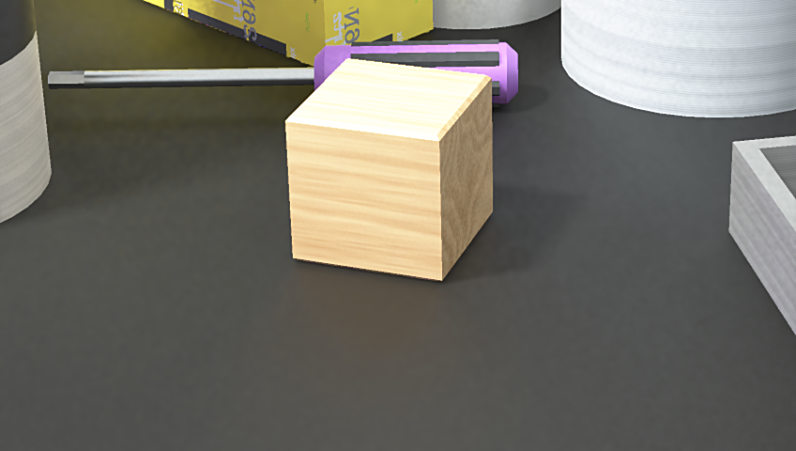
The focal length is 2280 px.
At what distance from the camera does the block at 390,168 appear, in meters?
About 0.520 m
For this image, determine the depth of the surface at 573,381. (in meters)
About 0.488 m
Work out how far the surface at 113,443 is from the block at 390,168. (in meters)
About 0.095 m
